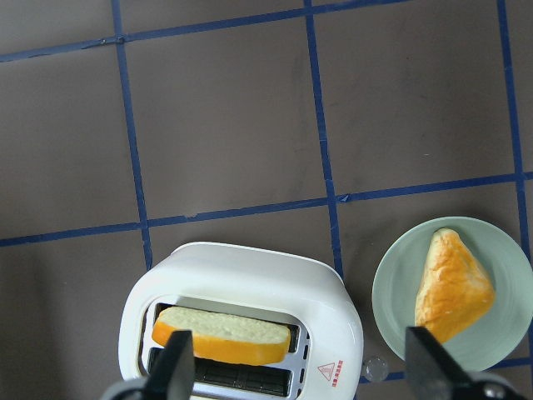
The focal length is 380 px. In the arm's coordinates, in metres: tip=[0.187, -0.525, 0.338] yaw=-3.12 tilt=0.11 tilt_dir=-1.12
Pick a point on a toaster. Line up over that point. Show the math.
Toaster: pixel (296, 292)
Spot straight below the gripper: (290, 245)
Gap right in the image ≈ 0.004 m
Gap up in the image ≈ -0.024 m
Image right, in the arm's axes = (cos(yaw), sin(yaw)) = (cos(-3.12), sin(-3.12)) = (-1.000, -0.022)
Image up, in the arm's axes = (-sin(yaw), cos(yaw)) = (0.022, -1.000)
Move = gap right * image right + gap up * image up = 0.004 * (-1.000, -0.022) + (-0.024) * (0.022, -1.000) = (-0.005, 0.024) m
Target = tip + move = (0.187, -0.525) + (-0.005, 0.024) = (0.182, -0.501) m
Distance to move = sqrt((-0.005)^2 + 0.024^2) = 0.025 m
Already lined up (within 0.02 m)? 0.025 >= 0.02, so no
